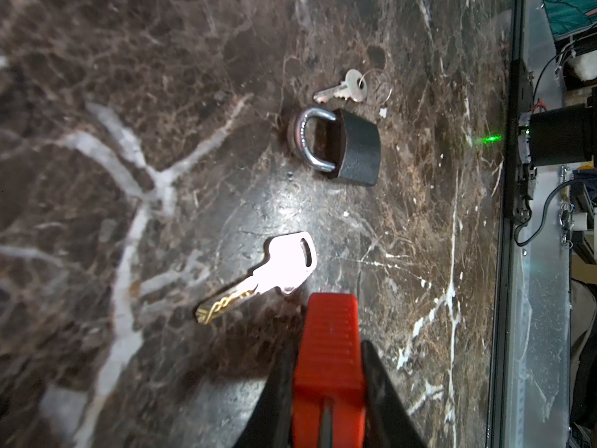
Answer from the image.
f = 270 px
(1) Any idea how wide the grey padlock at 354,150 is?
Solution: around 3 centimetres
